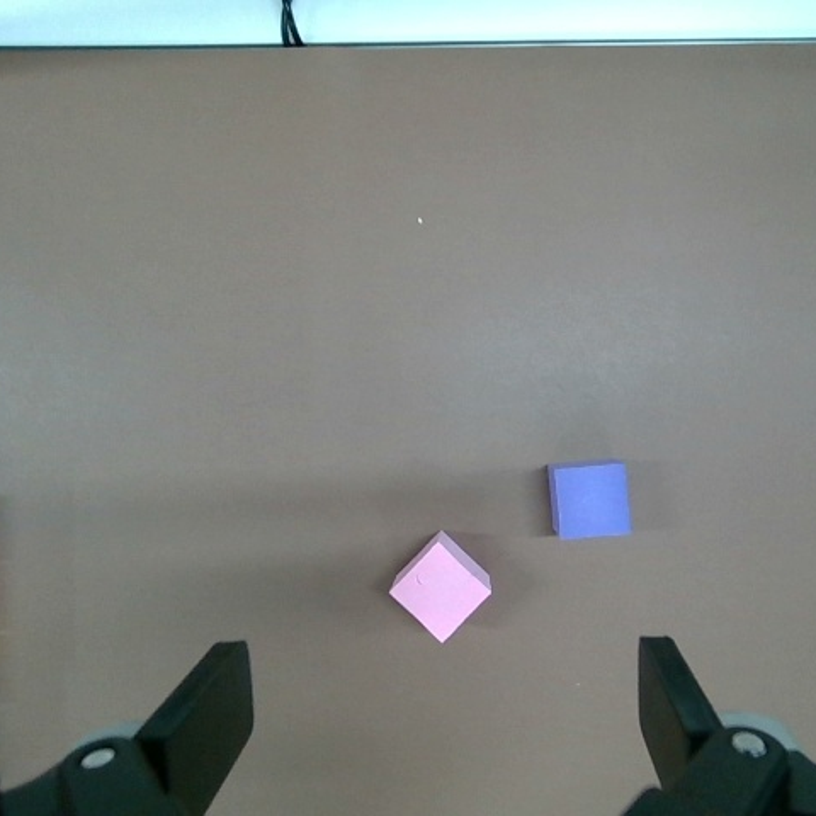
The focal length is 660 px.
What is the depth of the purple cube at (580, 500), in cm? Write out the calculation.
Physical size: about 6.6 cm
Edge pixels: (549, 503), (628, 497)
Size in pixels = sqrt((628 - 549)^2 + (503 - 497)^2) = 79 px
Depth = focal length * physical size / size in pixels = 660 * 6.6 / 79 = 55.1 cm
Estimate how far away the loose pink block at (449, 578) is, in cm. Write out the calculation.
Physical size: about 6.7 cm
Edge pixels: (412, 615), (470, 558)
Size in pixels = sqrt((470 - 412)^2 + (615 - 558)^2) = 81 px
Depth = focal length * physical size / size in pixels = 660 * 6.7 / 81 = 54.6 cm
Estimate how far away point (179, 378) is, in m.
0.599
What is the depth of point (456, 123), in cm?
60.4
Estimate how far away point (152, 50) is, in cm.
59.8
